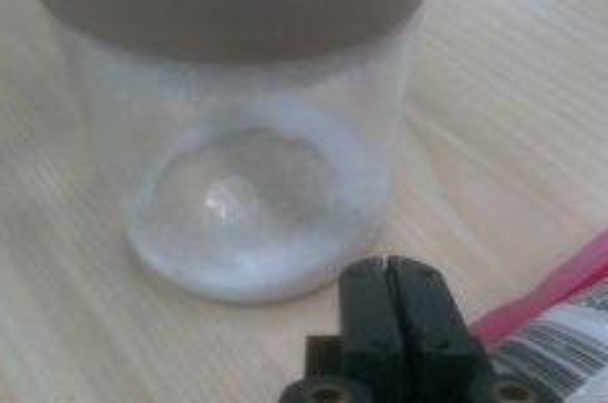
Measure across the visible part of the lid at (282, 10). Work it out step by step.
True span ≈ 6.2 cm
Endpoints: (50, 10), (415, 10)
Span in pixels = 415 - 50 = 365 px
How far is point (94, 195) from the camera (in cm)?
16.8
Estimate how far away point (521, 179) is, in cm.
18.8
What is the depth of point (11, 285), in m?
0.148
